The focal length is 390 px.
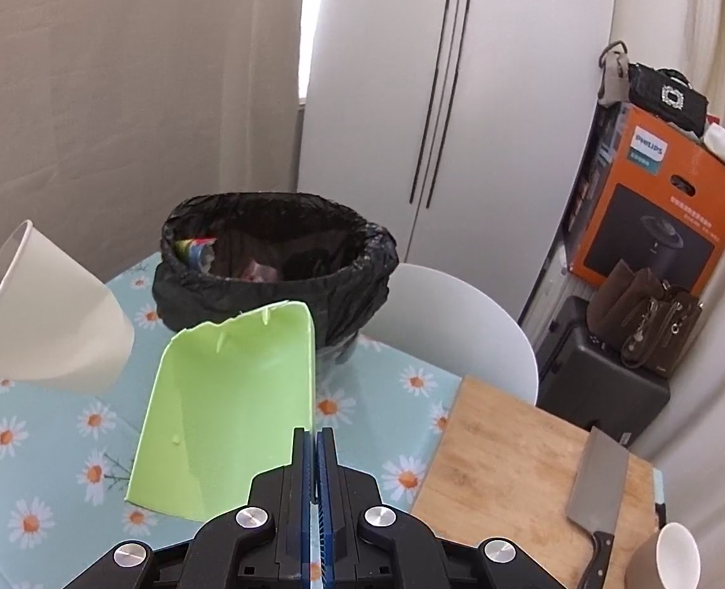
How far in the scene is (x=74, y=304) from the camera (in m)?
0.159

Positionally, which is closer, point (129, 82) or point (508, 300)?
point (129, 82)

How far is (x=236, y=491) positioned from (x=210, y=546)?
0.259ft

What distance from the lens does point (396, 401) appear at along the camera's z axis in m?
0.489

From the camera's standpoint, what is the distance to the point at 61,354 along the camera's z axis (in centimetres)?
15.2

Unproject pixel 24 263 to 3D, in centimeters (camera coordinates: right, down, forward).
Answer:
(-14.8, -2.0, 12.6)

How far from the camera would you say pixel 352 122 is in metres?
1.336

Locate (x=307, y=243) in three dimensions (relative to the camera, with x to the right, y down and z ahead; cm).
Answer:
(-7.6, -7.2, 54.2)

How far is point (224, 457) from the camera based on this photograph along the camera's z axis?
13.9cm

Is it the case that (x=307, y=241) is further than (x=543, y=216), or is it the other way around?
(x=543, y=216)

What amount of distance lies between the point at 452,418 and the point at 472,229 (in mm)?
1024

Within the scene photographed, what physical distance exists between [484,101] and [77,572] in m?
1.439

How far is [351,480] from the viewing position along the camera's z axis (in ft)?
0.299

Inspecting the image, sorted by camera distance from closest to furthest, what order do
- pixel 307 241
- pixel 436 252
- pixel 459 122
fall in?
pixel 307 241
pixel 459 122
pixel 436 252

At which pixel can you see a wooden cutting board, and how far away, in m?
(514, 468), 0.410 m

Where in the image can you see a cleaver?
[597,493]

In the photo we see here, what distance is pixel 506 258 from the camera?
1358 mm

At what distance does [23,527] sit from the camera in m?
0.230

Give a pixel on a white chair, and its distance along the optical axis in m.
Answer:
(457, 328), 0.616 m

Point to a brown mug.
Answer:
(666, 569)

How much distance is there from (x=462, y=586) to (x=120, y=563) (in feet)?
0.221
